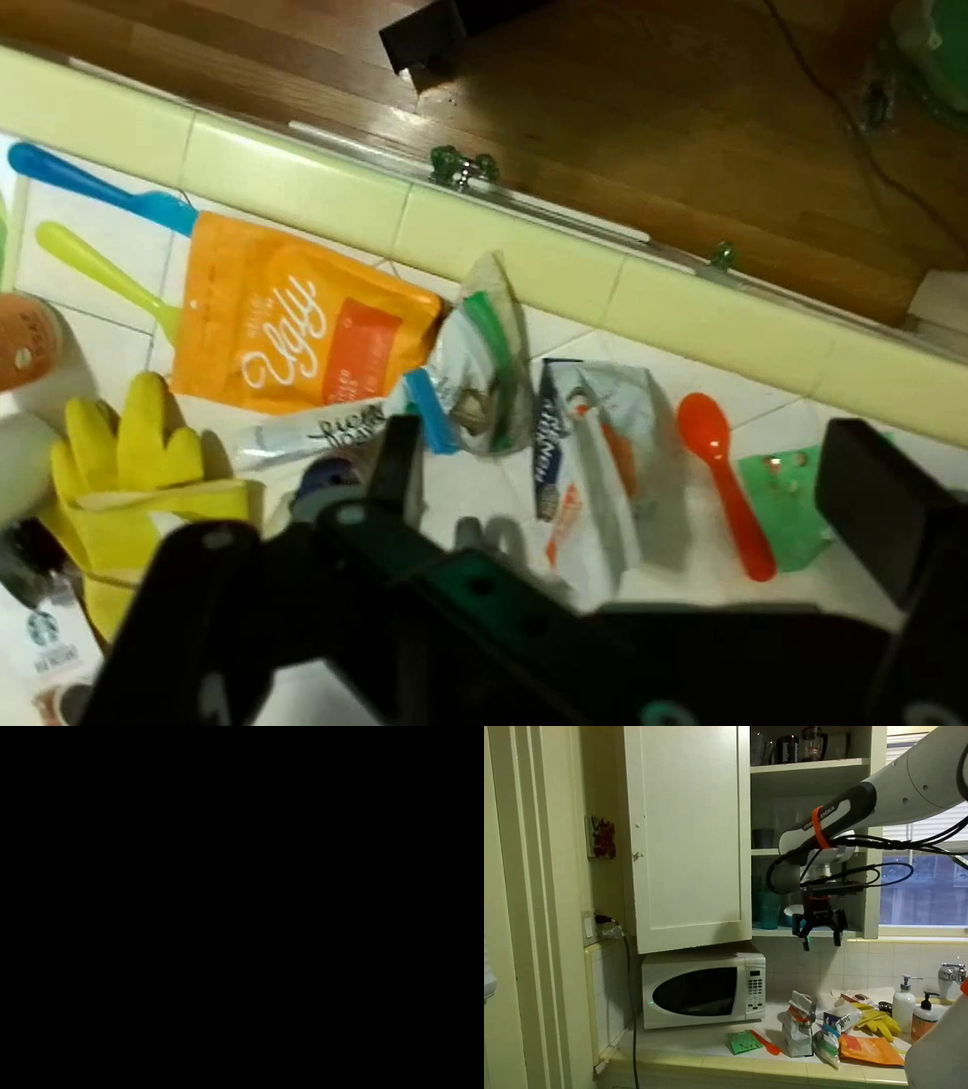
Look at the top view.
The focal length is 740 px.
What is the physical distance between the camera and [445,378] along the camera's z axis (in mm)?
461

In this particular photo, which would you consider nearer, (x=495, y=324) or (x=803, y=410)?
(x=495, y=324)

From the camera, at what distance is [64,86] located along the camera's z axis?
0.506m

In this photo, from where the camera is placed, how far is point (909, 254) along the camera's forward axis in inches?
53.04

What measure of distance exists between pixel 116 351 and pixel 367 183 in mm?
239

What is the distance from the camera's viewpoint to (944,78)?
1.095m

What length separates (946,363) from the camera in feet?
1.640

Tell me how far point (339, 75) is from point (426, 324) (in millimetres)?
1031

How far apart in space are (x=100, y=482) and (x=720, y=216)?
1149 mm

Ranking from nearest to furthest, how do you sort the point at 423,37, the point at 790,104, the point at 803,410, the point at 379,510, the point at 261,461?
the point at 379,510 → the point at 261,461 → the point at 803,410 → the point at 423,37 → the point at 790,104

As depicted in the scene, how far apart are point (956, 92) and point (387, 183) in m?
1.012

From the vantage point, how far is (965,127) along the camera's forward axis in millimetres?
1204

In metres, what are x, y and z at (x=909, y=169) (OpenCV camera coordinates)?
(0.751, -0.343, 1.312)

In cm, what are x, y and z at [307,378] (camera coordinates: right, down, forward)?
(-11.8, 1.1, 49.1)

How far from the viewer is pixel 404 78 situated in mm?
1335

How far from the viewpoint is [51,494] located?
529mm

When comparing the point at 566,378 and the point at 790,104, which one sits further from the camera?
the point at 790,104

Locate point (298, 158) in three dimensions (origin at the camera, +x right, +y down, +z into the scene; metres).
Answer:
(-0.124, -0.136, 0.492)

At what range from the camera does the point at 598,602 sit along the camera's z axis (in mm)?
368

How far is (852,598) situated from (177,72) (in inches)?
54.07

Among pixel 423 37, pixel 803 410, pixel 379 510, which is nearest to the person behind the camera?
pixel 379 510

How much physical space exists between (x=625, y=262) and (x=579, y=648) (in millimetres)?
433

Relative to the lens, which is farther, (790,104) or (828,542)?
(790,104)
